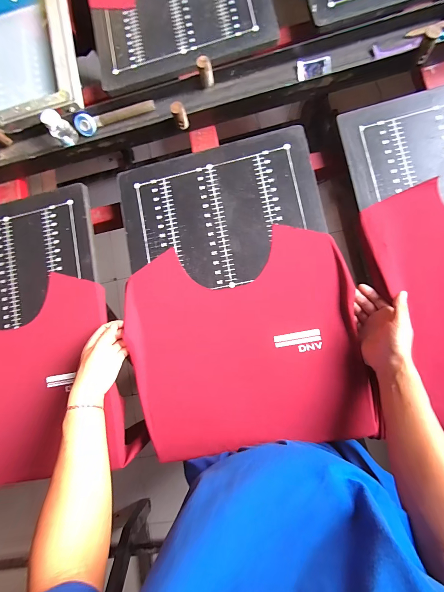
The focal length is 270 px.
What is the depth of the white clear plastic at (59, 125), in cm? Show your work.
Edge pixels: (42, 111), (75, 144)
Physical size ≈ 9.9 cm
Apparent size = √((75 − 42)² + (144 − 111)²) = 47 px
Depth = focal length × physical size / apparent size = 270 × 9.9 / 47 = 56.9 cm
